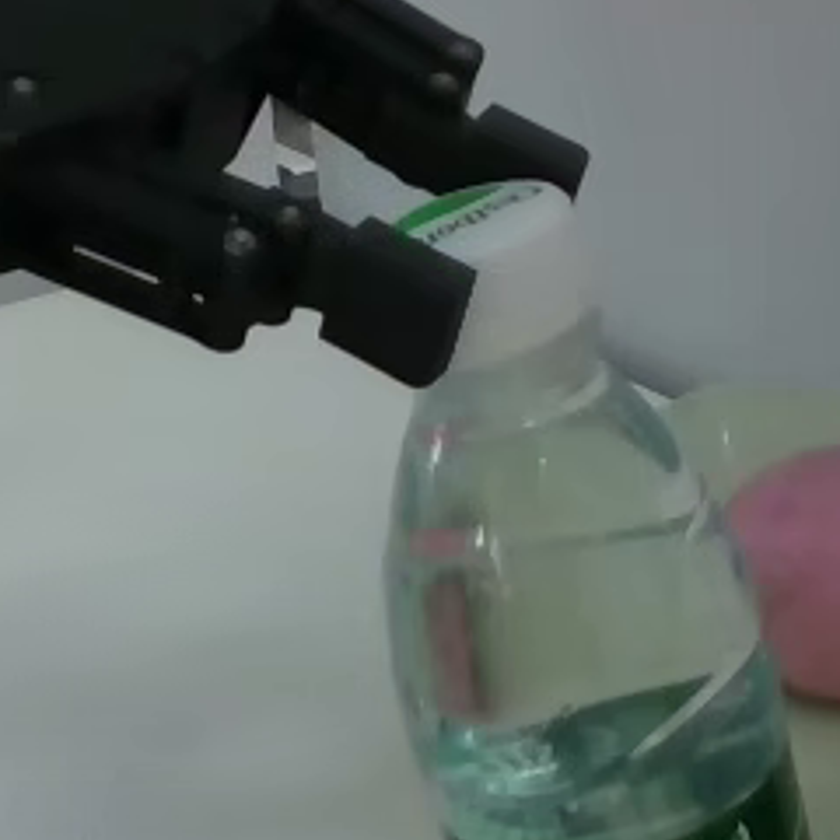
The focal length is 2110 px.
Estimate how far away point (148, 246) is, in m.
0.332
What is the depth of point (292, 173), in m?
0.971
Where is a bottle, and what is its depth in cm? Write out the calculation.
Pixel: (586, 684)
Edge pixels: (417, 759), (763, 658)
Span in the image = √((763 - 417)² + (759 - 658)²) = 360 px
Physical span ≈ 5.9 cm
Distance from the camera = focal length × physical span / span in the image = 2110 × 5.9 / 360 = 34.6 cm
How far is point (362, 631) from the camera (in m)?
0.615
